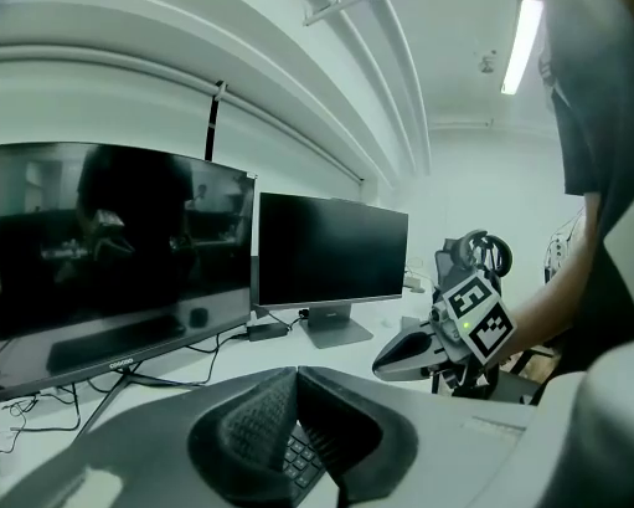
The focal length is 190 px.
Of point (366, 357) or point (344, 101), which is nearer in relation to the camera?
point (366, 357)

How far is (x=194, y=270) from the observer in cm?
31.9

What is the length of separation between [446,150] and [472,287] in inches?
127.59

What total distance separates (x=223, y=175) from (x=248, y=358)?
0.452 metres

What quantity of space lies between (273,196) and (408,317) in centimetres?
74.3

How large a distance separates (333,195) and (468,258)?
1.219 metres

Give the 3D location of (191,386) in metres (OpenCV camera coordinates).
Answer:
(-0.266, 0.282, 0.290)

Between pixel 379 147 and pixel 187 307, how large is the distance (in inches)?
79.38

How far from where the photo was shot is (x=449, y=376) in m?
0.188

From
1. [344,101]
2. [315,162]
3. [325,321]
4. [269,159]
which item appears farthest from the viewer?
[315,162]

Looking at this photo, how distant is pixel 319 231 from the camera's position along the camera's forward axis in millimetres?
543

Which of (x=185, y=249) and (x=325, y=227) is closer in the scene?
(x=185, y=249)

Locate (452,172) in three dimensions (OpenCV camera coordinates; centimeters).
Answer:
(199.9, -123.8, 240.7)

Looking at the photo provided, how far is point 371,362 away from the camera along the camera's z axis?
46.4 centimetres

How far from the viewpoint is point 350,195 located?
1.937 m

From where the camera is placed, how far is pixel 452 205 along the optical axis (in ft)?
8.013

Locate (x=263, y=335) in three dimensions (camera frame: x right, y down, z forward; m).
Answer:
(-0.166, 0.257, 0.536)

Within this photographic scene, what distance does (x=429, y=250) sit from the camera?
257.8 centimetres

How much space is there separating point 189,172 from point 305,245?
0.339 meters

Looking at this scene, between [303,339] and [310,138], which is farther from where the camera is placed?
[310,138]

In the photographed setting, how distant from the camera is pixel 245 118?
826 mm

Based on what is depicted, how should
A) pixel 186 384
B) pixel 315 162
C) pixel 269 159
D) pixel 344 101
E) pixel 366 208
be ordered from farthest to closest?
pixel 315 162
pixel 344 101
pixel 269 159
pixel 366 208
pixel 186 384

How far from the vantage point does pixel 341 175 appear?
68.29 inches
